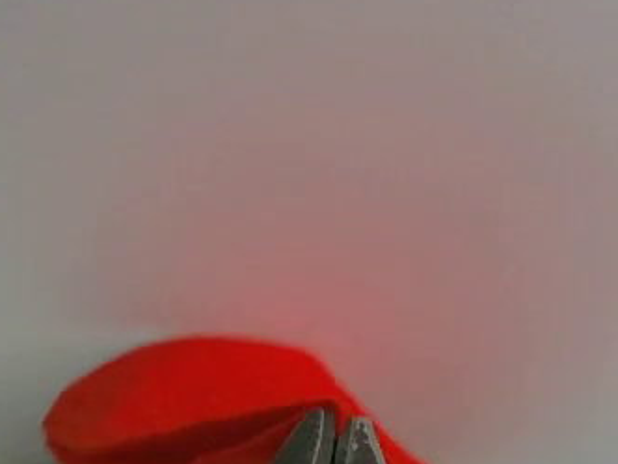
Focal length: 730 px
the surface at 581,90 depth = 17.8 inches
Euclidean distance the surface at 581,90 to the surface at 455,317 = 8.3 inches
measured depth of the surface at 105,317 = 20.9 inches
